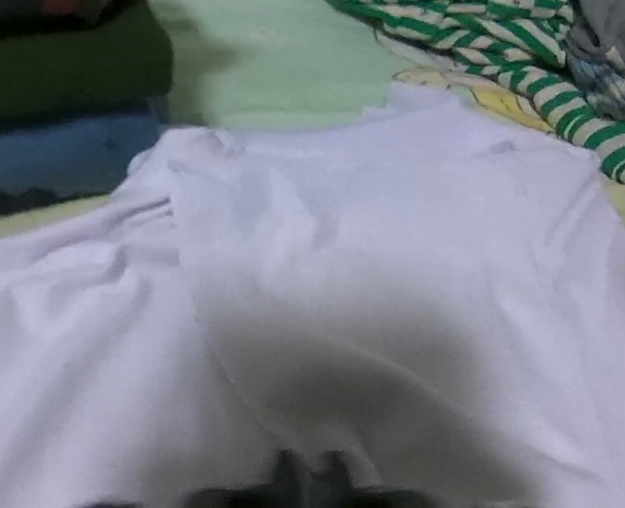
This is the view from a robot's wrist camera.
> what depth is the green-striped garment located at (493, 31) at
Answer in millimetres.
373 mm
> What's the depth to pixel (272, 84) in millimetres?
347 mm
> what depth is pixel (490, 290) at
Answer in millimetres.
198 mm
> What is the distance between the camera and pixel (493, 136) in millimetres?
275 mm
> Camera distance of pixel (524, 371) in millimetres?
179 mm
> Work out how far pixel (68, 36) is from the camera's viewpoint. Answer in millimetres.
186 mm
